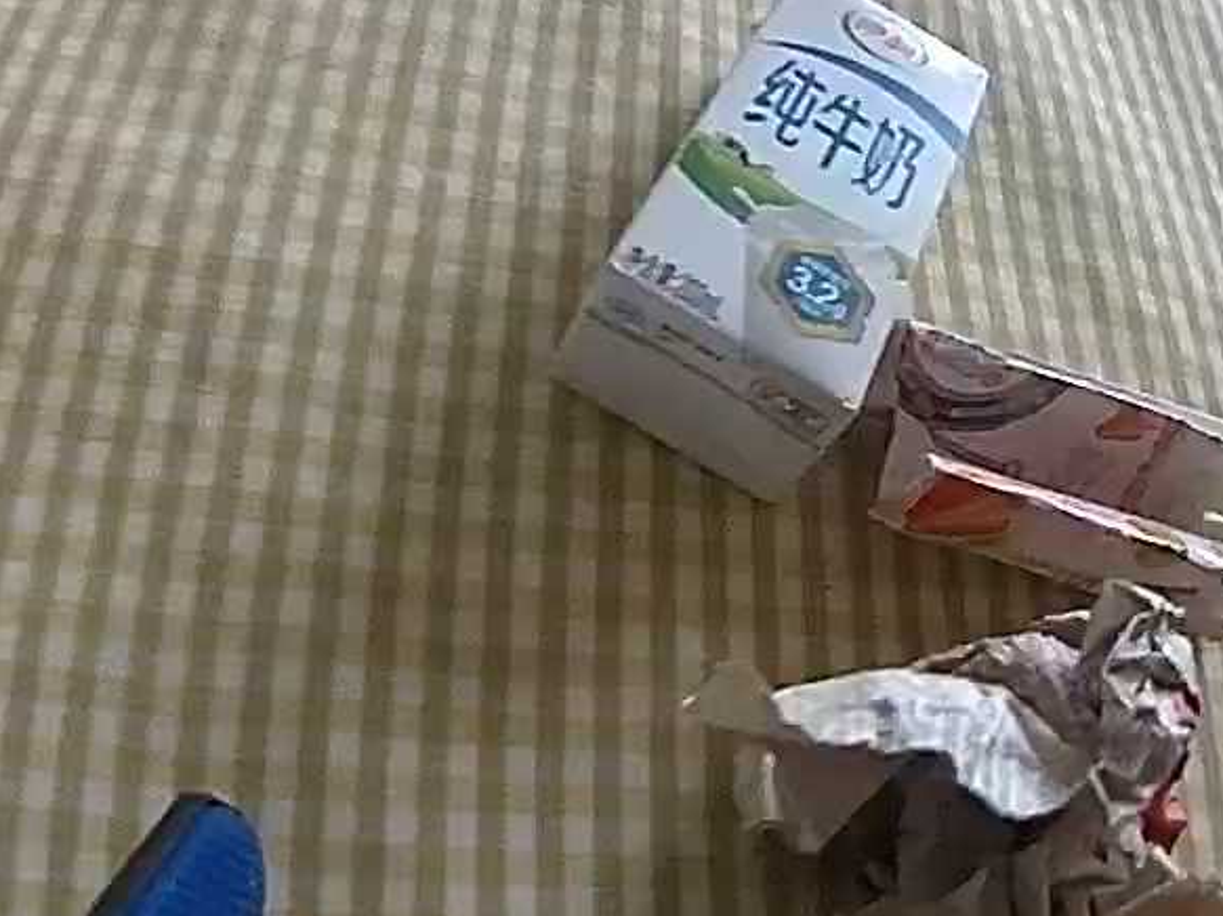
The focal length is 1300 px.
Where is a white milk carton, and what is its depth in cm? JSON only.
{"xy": [749, 299], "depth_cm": 22.9}
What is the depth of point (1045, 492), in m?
0.246
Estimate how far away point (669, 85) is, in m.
0.300
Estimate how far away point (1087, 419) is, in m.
0.259
